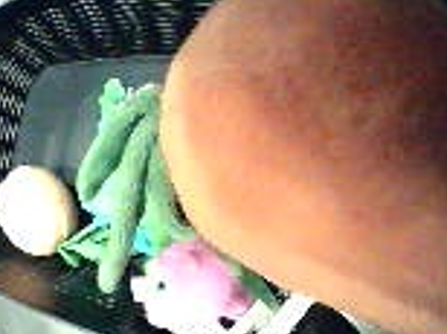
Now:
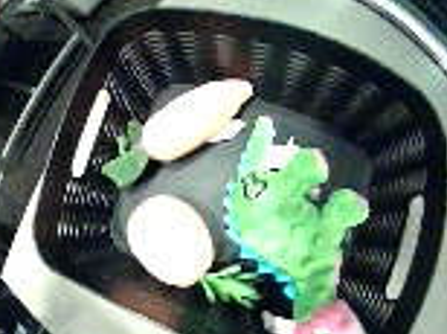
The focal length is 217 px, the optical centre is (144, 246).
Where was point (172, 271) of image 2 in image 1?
[33, 240]
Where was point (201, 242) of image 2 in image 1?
[49, 205]
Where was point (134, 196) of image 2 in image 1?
hidden
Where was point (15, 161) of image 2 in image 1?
out of view
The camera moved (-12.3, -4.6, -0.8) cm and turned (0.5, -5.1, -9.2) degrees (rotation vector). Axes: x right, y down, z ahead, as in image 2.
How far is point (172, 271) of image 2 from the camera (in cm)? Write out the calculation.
Same point in image 1: (33, 240)
Lens distortion: too large to triangulate
Depth ≈ 21.7 cm
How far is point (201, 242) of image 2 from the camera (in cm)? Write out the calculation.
Same point in image 1: (49, 205)
Lens distortion: too large to triangulate
Depth ≈ 21.3 cm
